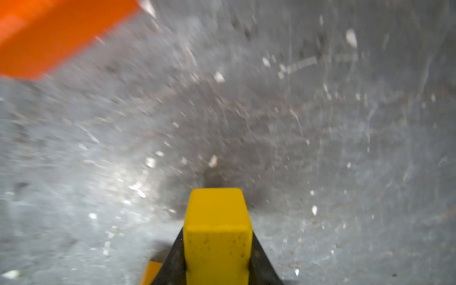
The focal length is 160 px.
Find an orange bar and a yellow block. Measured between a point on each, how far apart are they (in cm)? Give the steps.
Orange bar: pixel (32, 45), depth ≈ 5.6 cm
Yellow block: pixel (217, 226), depth ≈ 6.8 cm
Gap in the image plane ≈ 9.2 cm
Depth gap = 6.8 - 5.6 = 1.2 cm
Straight-line distance = sqrt(gap in the image plane^2 + depth gap^2) = sqrt(9.2^2 + 1.2^2) = 9.3 cm
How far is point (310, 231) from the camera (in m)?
0.12
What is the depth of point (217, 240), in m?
0.07
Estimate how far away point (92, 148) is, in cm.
8.6
